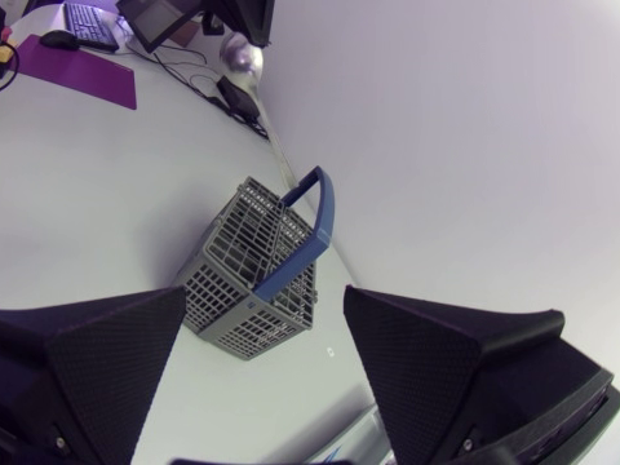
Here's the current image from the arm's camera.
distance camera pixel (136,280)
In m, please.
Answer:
0.310
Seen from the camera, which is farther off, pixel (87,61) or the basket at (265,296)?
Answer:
pixel (87,61)
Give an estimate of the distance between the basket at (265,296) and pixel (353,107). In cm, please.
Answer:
76.7
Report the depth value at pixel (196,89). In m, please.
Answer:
0.866
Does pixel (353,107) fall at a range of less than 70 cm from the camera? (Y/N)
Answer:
N
